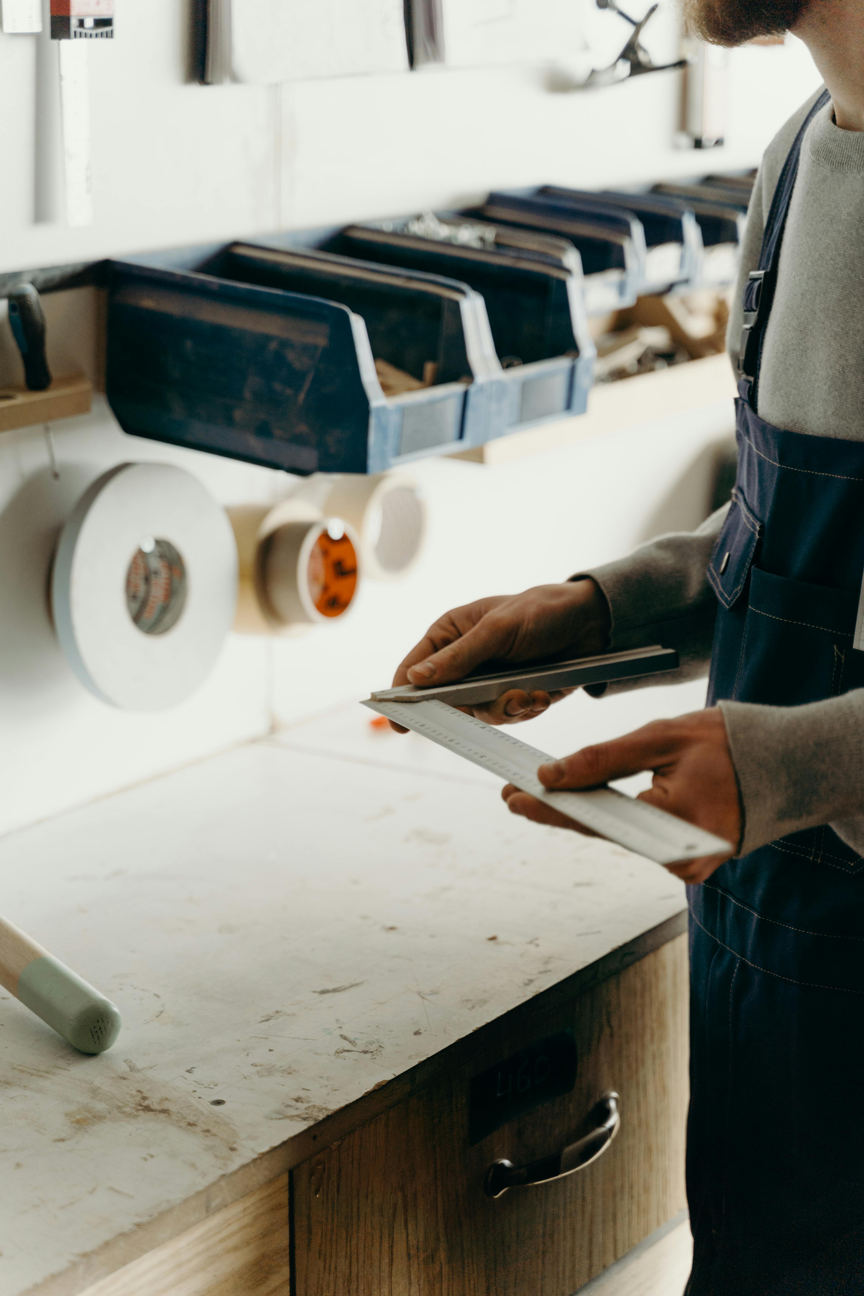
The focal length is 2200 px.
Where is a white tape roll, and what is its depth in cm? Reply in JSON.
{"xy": [144, 586], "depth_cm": 193.4}
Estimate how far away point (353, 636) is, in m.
2.221
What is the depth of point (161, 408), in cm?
184.2
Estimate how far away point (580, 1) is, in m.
2.183
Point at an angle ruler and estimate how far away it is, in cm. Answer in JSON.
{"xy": [573, 805], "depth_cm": 135.7}
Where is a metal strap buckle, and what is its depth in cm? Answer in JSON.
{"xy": [750, 323], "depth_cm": 157.8}
